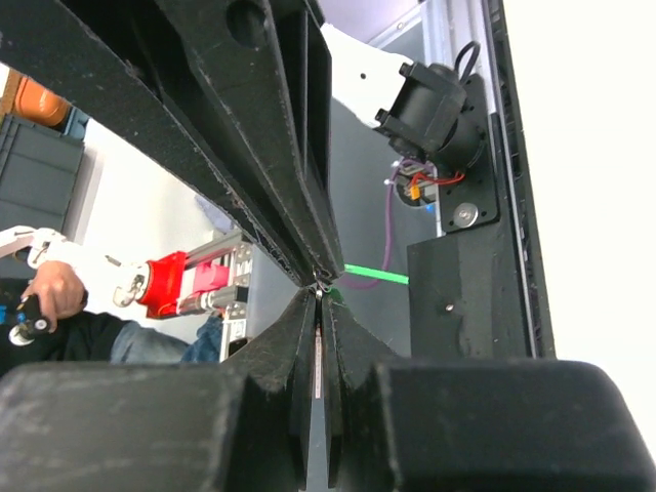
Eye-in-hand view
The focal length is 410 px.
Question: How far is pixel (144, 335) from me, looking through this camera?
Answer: 101.7 centimetres

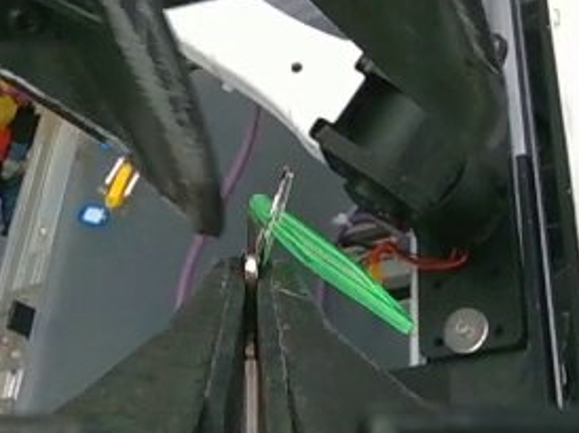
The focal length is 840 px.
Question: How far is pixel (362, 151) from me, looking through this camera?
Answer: 45.8 centimetres

